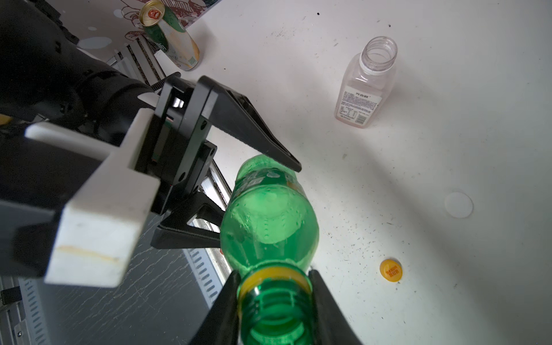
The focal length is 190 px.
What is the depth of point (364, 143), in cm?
36.0
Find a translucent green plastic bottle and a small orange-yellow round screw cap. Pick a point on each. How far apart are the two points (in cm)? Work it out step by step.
Translucent green plastic bottle: pixel (269, 228), depth ~ 9.9 cm
Small orange-yellow round screw cap: pixel (389, 267), depth ~ 30.9 cm
Gap across the image ~ 22.1 cm
Depth gap = 30.9 - 9.9 = 21.0 cm
Distance = sqrt(gap across the image**2 + depth gap**2) = sqrt(22.1**2 + 21.0**2) = 30.5 cm
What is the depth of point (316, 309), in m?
0.07
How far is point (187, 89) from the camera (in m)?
0.12
